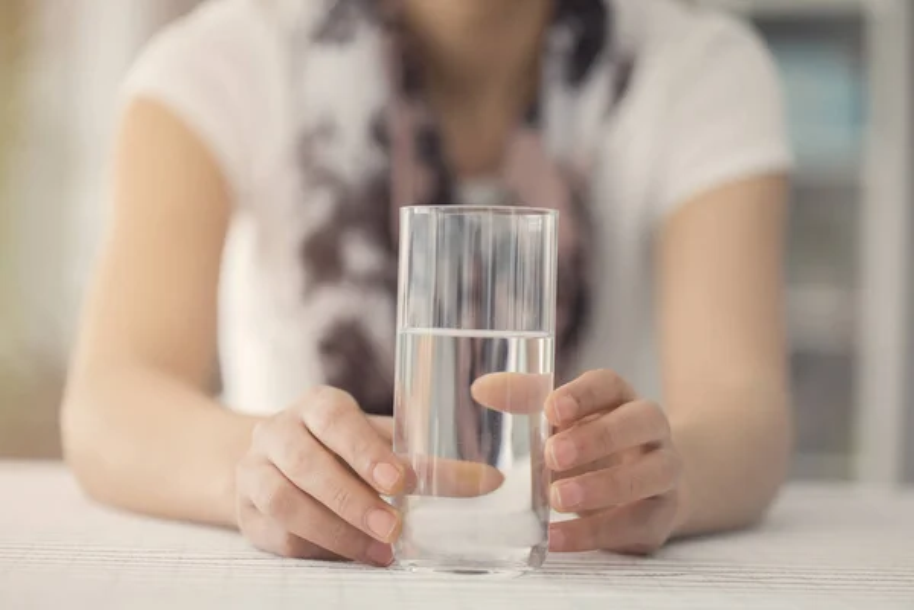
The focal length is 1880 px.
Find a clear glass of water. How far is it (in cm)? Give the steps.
Position in the image: (476, 386)
Endpoints: (469, 572), (479, 206)
Size in the image = √((479 − 469)² + (572 − 206)²) = 366 px
Physical size ≈ 14.8 cm
Distance from the camera = focal length × physical size / size in the image = 1880 × 14.8 / 366 = 76.0 cm
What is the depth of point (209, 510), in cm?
89.5
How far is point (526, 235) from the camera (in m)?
0.762
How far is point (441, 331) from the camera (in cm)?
75.8
